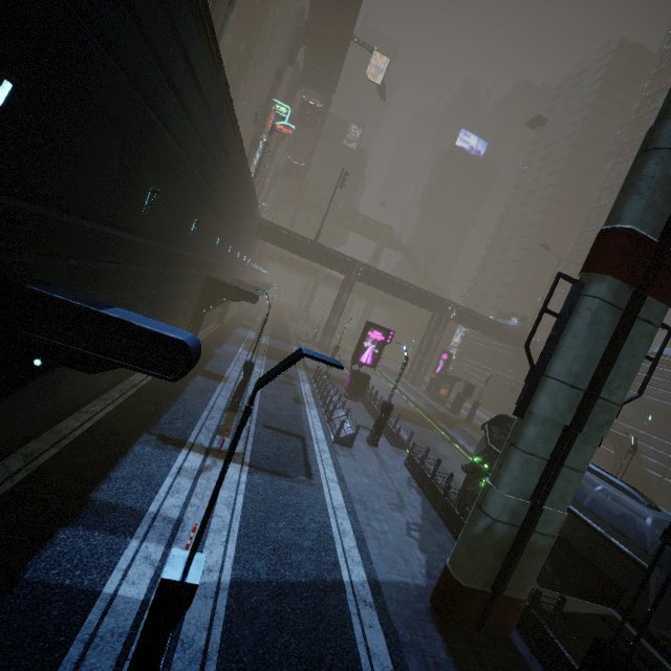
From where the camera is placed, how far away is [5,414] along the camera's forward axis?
25.2ft

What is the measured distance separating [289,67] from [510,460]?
97004 mm

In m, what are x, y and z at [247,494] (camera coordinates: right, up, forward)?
(-2.65, -4.82, 10.17)

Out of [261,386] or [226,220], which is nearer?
[261,386]

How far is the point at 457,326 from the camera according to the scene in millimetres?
65312

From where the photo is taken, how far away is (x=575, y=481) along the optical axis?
26.9 feet

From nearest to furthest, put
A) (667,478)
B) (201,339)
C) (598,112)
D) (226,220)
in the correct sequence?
(226,220)
(201,339)
(667,478)
(598,112)

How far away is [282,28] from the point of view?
205 ft

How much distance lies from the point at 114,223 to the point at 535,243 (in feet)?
283

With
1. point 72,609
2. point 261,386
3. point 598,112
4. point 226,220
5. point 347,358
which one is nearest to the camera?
point 261,386

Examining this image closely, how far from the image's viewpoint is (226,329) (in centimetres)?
3297

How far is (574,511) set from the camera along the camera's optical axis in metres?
10.1

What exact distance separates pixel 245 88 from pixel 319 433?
2377 inches

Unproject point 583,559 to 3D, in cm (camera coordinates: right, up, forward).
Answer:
(704, -636, 953)

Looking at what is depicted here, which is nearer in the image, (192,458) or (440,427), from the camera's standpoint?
(192,458)

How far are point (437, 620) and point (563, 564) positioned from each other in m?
4.54

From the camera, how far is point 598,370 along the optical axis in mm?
7719

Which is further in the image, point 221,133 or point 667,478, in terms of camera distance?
point 667,478

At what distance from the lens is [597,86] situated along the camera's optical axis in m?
73.4

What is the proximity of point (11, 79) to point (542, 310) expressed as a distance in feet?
33.5

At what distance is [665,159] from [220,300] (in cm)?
2132

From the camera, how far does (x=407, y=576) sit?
942 cm

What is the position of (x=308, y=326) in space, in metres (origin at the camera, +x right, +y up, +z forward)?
(-5.44, 1.81, 68.25)
